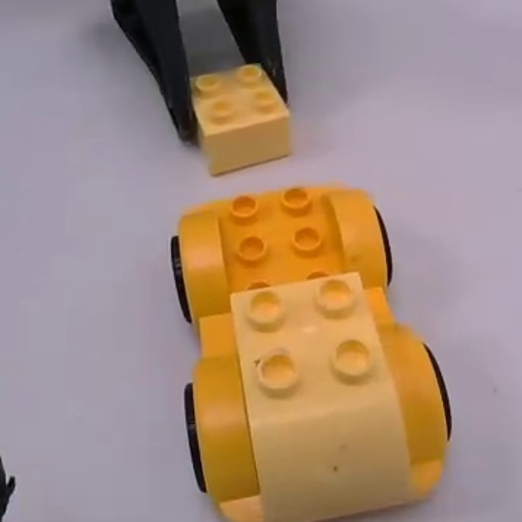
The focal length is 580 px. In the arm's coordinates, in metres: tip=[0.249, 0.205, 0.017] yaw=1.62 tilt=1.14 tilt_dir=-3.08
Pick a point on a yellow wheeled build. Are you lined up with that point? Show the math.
Yellow wheeled build: pixel (320, 417)
Where the gripper would land if lowered straight down: (288, 509)
Error right in the picture ~ 0.007 m
Error up in the picture ~ 0.014 m
Picture right, in the arm's axes = (cos(yaw), sin(yaw)) = (cos(1.62), sin(1.62)) = (-0.049, 0.999)
Picture up, in the arm's axes = (-sin(yaw), cos(yaw)) = (-0.999, -0.049)
Move = error right * picture right + error up * picture up = 0.007 * (-0.049, 0.999) + 0.014 * (-0.999, -0.049) = (-0.014, 0.006) m
Target = tip + move = (0.249, 0.205) + (-0.014, 0.006) = (0.235, 0.211) m
Length of the move = sqrt((-0.014)**2 + 0.006**2) = 0.015 m
Lined up (within 0.02 m)? 0.015 < 0.02, so yes
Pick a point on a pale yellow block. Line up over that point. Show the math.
Pale yellow block: pixel (241, 111)
Where the gripper would land if lowered straight down: (288, 509)
Error right in the picture ~ -0.014 m
Error up in the picture ~ 0.135 m
Picture right, in the arm's axes = (cos(yaw), sin(yaw)) = (cos(1.62), sin(1.62)) = (-0.049, 0.999)
Picture up, in the arm's axes = (-sin(yaw), cos(yaw)) = (-0.999, -0.049)
Move = error right * picture right + error up * picture up = -0.014 * (-0.049, 0.999) + 0.135 * (-0.999, -0.049) = (-0.134, -0.021) m
Target = tip + move = (0.249, 0.205) + (-0.134, -0.021) = (0.115, 0.184) m
Length of the move = sqrt((-0.134)**2 + (-0.021)**2) = 0.136 m
Lined up to begin with (within 0.02 m)? 0.136 >= 0.02, so no
